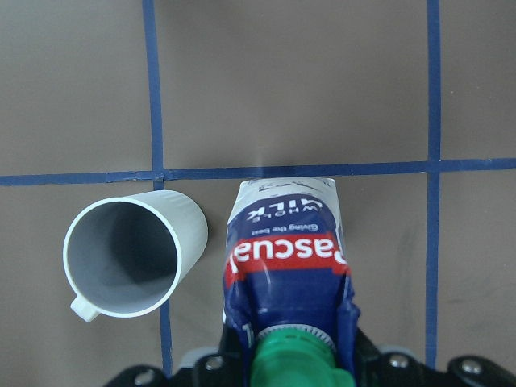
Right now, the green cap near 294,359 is 42 millimetres from the gripper tips.
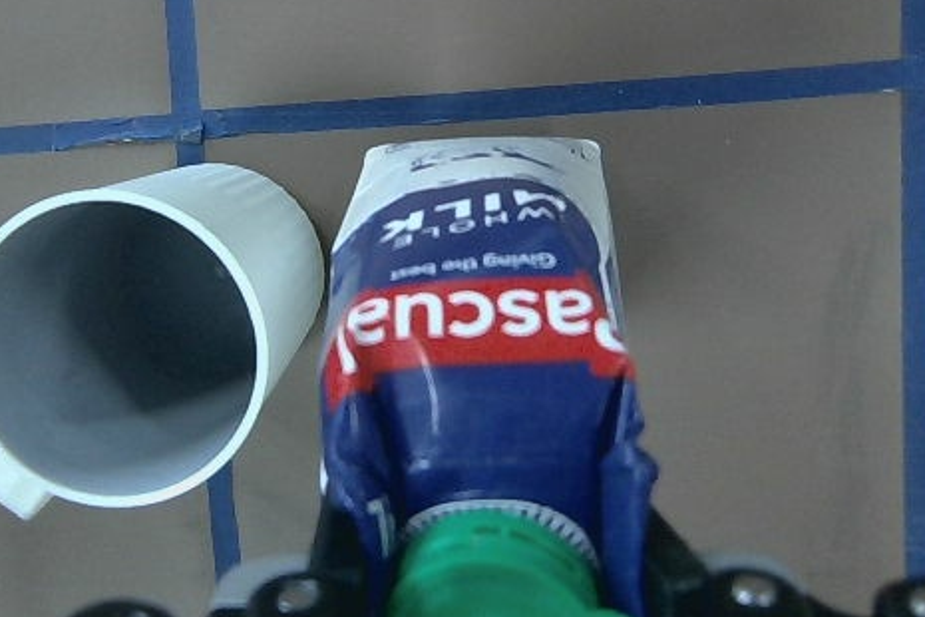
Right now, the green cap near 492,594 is 42 millimetres from the gripper tips.
